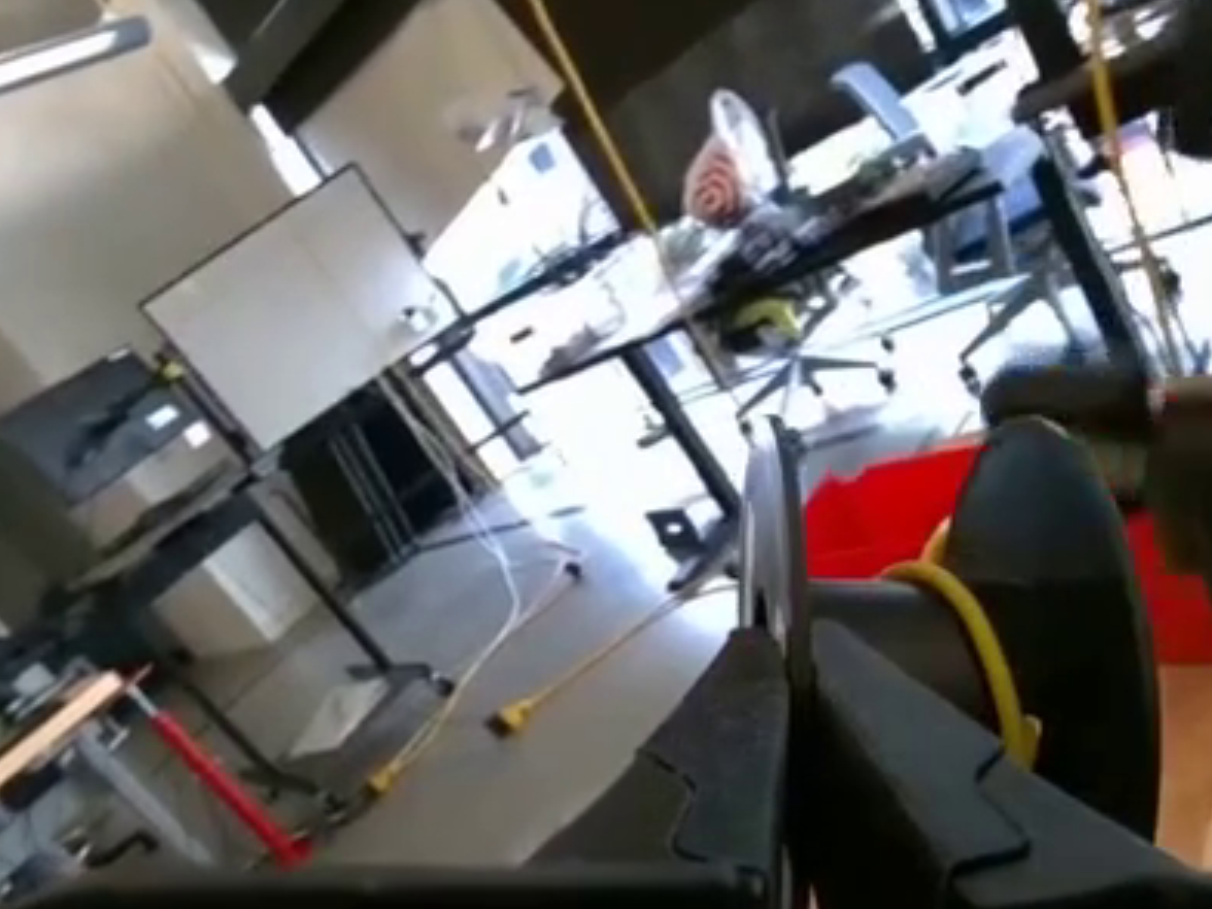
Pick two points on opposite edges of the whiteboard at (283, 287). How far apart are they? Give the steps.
Actual size: about 74.0 cm
Endpoints: (244, 232), (354, 389)
Size in pixels = sqrt((354 - 244)^2 + (389 - 232)^2) = 192 px
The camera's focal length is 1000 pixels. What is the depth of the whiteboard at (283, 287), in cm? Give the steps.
Depth = focal length * actual size / size in pixels = 1000 * 74.0 / 192 = 385.4 cm
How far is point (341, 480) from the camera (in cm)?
466.0
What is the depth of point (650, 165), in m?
3.83
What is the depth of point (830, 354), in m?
3.59
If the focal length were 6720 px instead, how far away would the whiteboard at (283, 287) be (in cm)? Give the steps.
Depth = focal length * actual size / size in pixels = 6720 * 74.0 / 192 = 2590.0 cm
